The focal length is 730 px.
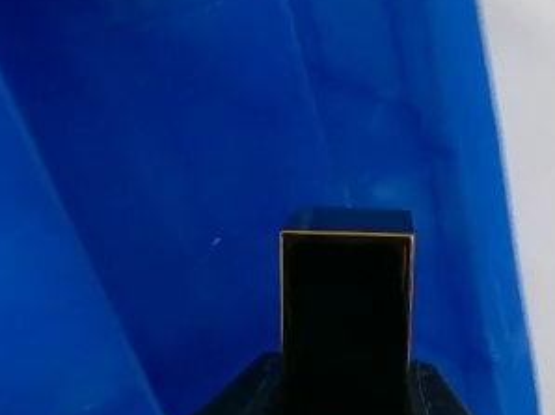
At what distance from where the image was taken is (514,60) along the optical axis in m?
0.256

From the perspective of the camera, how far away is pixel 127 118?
0.700 feet

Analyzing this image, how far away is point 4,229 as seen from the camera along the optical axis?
21.0 centimetres

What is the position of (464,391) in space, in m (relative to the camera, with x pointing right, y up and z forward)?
(0.055, -0.054, 0.207)

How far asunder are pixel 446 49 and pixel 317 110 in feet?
0.259

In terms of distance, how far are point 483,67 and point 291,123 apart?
0.276 feet

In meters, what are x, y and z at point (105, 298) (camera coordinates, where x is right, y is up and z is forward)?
(-0.050, -0.028, 0.223)

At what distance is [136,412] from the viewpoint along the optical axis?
0.236 metres

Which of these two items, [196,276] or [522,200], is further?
[522,200]

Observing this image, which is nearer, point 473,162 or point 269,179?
point 473,162

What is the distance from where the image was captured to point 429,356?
225mm

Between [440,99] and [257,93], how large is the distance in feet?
0.255

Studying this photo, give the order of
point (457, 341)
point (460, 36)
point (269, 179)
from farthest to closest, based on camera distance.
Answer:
point (269, 179) → point (457, 341) → point (460, 36)

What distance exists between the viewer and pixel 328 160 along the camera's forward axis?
0.773 ft

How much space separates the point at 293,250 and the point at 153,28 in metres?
0.108

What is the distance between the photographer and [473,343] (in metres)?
0.188

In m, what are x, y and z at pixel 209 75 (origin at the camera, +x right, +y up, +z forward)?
(-0.019, 0.037, 0.218)

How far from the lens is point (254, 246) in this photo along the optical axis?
0.236 metres

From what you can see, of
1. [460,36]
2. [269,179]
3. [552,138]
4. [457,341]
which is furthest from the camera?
[552,138]

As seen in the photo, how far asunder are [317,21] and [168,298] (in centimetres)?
9.4

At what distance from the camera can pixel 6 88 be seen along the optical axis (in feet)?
0.661

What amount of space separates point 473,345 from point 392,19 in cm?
8.5
